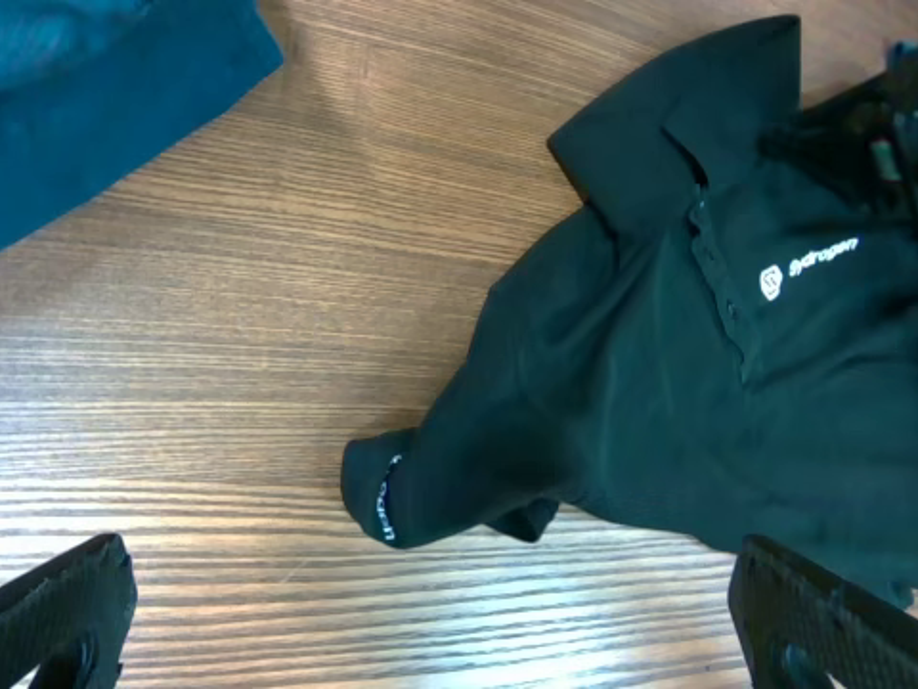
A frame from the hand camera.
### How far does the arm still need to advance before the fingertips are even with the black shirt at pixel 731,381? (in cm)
27.5 centimeters forward.

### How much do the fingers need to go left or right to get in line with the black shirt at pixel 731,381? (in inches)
7.4 inches right, roughly.

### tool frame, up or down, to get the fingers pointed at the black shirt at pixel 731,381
It's down in the gripper's frame.

